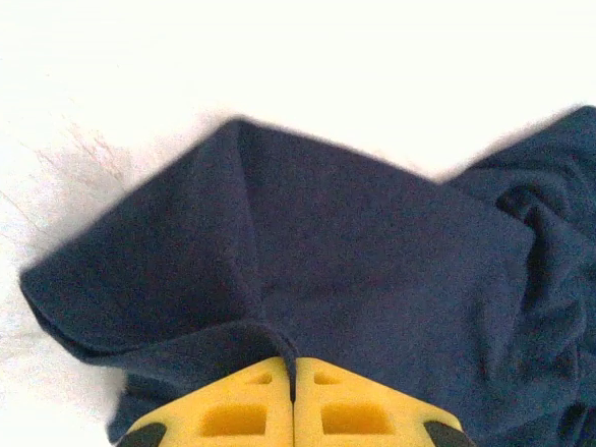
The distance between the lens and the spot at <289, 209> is 21.5 centimeters.
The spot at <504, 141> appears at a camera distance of 30.1 centimeters.
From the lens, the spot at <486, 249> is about 26.3 centimeters away.
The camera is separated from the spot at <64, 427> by 18.7 centimeters.
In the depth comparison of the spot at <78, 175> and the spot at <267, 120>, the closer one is the spot at <78, 175>.
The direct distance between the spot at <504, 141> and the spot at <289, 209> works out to 18.9 centimeters.
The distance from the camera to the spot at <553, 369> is 28.8 centimeters.
